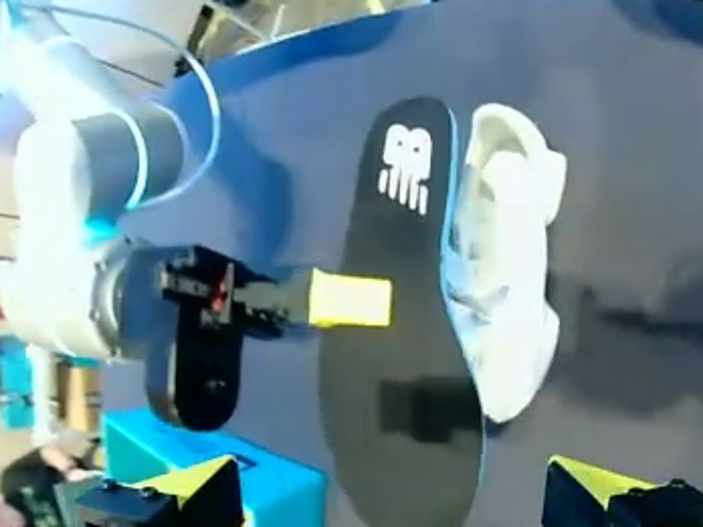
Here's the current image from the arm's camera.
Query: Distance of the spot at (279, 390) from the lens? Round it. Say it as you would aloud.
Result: fifty-six centimetres
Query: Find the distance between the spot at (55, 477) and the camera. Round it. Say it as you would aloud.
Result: one hundred thirty centimetres
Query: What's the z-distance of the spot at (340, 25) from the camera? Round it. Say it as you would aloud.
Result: fifty-nine centimetres
